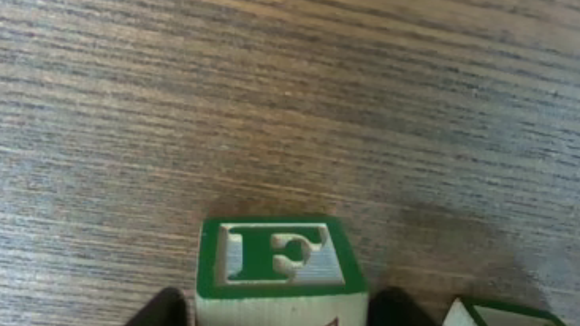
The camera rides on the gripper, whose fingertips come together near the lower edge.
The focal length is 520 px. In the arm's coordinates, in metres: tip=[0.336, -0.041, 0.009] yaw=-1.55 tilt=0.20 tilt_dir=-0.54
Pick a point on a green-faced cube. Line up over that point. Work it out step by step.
Green-faced cube: pixel (279, 279)
Where the gripper would land: (281, 314)
Offset right in the image ≈ 0.000 m
Offset up in the image ≈ 0.009 m
Image right, in the arm's axes = (cos(yaw), sin(yaw)) = (cos(-1.55), sin(-1.55)) = (0.021, -1.000)
Image up, in the arm's axes = (-sin(yaw), cos(yaw)) = (1.000, 0.021)
Move = offset right × image right + offset up × image up = 0.000 × (0.021, -1.000) + 0.009 × (1.000, 0.021) = (0.009, 0.000) m
New position = tip + move = (0.336, -0.041) + (0.009, 0.000) = (0.345, -0.041) m
Length of the move = √(0.009² + 0.000²) = 0.009 m
Lined up before moving (within 0.02 m)? 0.009 < 0.02, so yes
